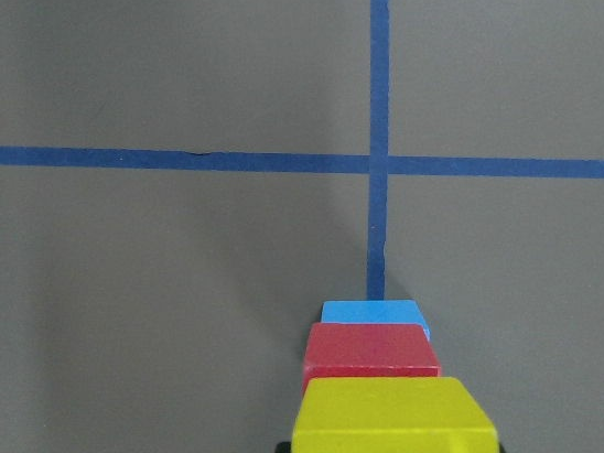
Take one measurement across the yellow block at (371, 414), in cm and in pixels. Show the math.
Physical size ≈ 5.3 cm
Edges: (299, 414), (485, 414)
Apparent size = 485 − 299 = 186 px
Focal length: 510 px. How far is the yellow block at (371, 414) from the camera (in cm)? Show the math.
Depth = focal length × physical size ÷ apparent size = 510 × 5.3 ÷ 186 = 14.5 cm
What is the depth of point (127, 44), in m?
0.267
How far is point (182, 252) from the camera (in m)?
0.274
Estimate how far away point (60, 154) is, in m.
0.269
